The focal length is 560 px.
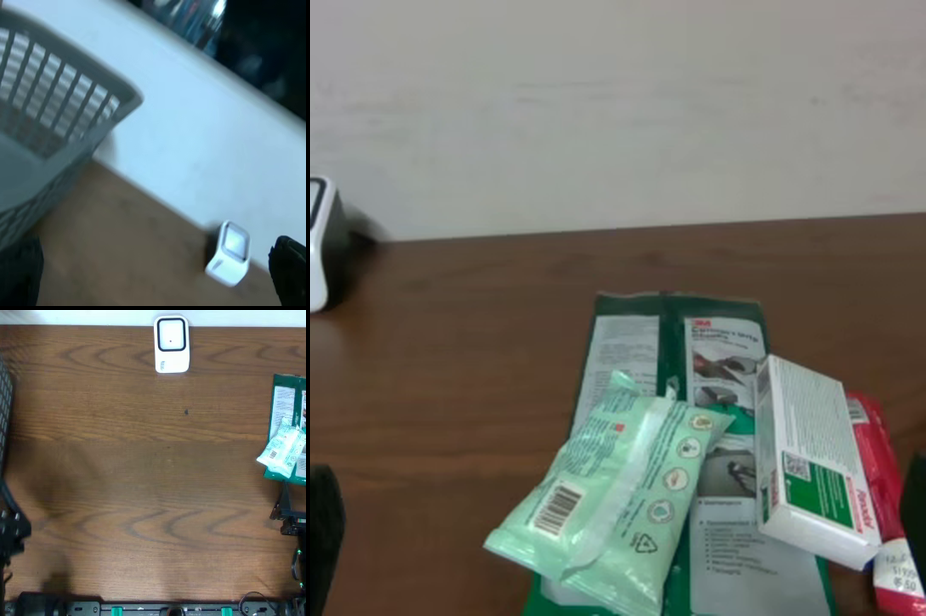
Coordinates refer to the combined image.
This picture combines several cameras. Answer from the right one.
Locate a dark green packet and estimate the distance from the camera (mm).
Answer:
(694, 349), 398 mm

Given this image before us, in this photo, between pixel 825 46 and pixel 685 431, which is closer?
pixel 685 431

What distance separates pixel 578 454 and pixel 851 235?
434mm

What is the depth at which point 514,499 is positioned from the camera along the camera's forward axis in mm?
304

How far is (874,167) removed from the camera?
615 millimetres

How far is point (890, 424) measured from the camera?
1.144 feet

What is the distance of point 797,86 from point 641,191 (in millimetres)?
190

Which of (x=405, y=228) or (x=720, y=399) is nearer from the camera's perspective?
(x=720, y=399)

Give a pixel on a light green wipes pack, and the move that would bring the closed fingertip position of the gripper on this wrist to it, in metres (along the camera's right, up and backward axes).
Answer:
(625, 488), offset (0.005, -0.053, -0.174)

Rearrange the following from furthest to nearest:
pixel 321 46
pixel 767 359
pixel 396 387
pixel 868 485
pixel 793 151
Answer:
pixel 793 151 > pixel 321 46 > pixel 396 387 > pixel 767 359 > pixel 868 485

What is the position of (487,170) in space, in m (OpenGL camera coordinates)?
(-0.137, 0.144, -0.580)

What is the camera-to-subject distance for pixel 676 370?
1.235 feet

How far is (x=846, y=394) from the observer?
361 mm

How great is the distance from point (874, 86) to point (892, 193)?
12.7cm

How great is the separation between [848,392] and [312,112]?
1.774ft

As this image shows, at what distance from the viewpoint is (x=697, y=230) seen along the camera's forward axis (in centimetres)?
60.9

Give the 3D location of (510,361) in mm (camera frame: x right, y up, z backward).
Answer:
(-79, -40, -410)

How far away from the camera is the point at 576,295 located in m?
0.494

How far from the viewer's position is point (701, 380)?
1.200ft
